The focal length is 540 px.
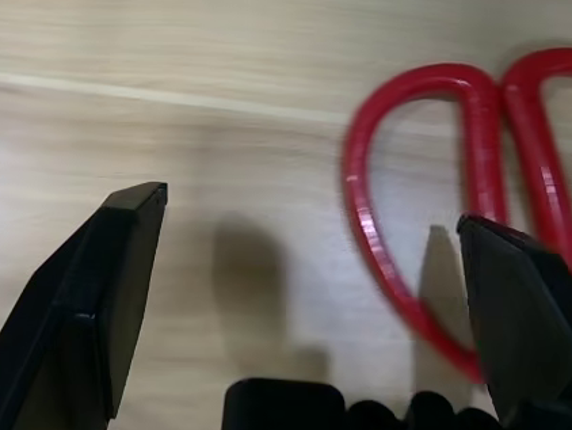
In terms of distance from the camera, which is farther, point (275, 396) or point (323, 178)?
point (323, 178)

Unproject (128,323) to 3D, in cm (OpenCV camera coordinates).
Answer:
(-2.9, 2.0, 9.7)

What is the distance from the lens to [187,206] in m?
0.14

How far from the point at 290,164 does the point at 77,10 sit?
76mm

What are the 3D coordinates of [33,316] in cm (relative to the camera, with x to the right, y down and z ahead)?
(-3.7, 1.5, 7.7)

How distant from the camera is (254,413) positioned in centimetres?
6.3

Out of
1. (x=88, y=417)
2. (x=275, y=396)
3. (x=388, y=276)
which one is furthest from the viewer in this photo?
(x=388, y=276)

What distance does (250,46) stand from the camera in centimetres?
14.6

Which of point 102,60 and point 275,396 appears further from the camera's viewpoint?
point 102,60

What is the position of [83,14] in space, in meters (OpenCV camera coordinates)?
(-0.058, -0.057, 0.150)

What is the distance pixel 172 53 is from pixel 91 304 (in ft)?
0.29

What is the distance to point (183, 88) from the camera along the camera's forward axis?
0.476ft

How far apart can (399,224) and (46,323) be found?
89 millimetres

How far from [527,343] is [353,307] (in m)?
0.05

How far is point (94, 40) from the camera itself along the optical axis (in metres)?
0.15

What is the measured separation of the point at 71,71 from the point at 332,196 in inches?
3.17

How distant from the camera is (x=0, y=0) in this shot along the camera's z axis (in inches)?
5.94

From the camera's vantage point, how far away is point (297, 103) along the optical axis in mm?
143

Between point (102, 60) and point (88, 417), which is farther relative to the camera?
point (102, 60)

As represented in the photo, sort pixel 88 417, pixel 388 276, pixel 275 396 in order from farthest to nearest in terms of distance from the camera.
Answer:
pixel 388 276 → pixel 88 417 → pixel 275 396

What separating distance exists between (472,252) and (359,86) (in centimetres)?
5.5

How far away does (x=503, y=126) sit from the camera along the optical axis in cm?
13.9

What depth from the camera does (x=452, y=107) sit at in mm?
141
